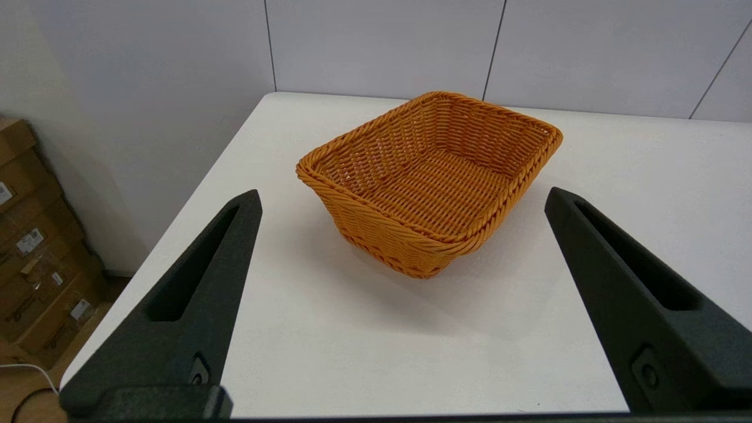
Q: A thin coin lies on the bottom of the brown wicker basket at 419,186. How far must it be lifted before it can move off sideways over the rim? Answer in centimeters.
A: 8.1
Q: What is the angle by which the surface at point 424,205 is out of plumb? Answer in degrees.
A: 90
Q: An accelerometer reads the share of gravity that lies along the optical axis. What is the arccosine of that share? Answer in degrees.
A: 50
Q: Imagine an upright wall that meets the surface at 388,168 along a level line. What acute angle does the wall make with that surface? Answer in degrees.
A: 16
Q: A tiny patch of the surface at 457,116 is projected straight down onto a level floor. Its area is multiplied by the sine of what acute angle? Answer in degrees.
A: 6
